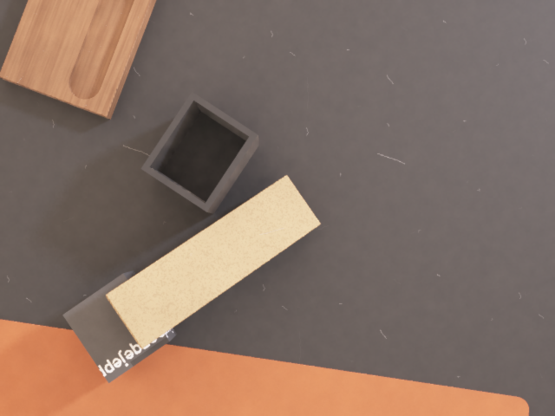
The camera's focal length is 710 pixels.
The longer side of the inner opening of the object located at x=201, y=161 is 6.3 centimetres.
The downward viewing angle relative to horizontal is 88°.
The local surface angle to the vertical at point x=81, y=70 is 90°.
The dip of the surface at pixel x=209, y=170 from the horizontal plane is 0°.
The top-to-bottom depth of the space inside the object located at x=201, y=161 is 5.3 centimetres.
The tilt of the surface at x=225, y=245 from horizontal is 16°.
